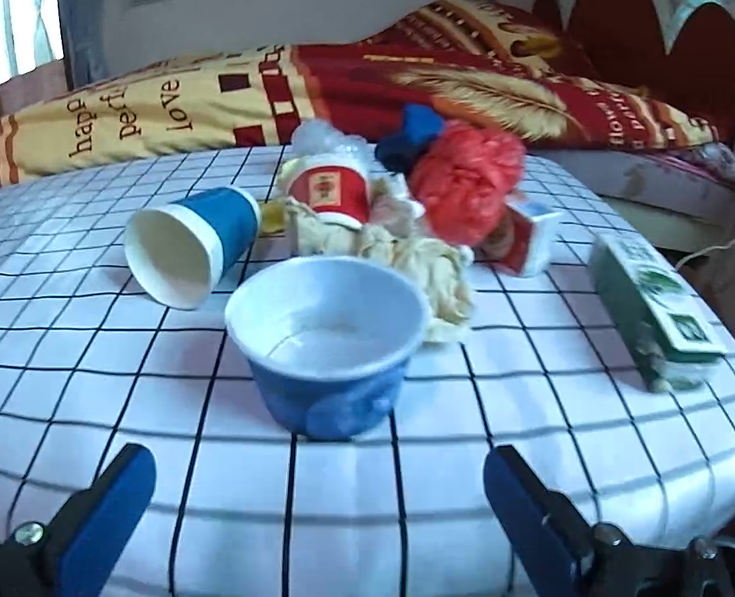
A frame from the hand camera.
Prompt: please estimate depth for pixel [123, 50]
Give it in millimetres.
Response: Roughly 1506 millimetres.

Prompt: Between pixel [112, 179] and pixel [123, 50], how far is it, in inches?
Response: It comes to 70.2 inches.

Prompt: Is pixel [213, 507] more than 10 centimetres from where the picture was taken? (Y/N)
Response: Y

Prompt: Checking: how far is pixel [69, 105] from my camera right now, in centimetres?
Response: 48.7 centimetres.

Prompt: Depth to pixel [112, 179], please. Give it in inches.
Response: Pixel [112, 179] sits about 17.6 inches away.

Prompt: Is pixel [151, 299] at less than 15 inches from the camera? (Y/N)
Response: Y

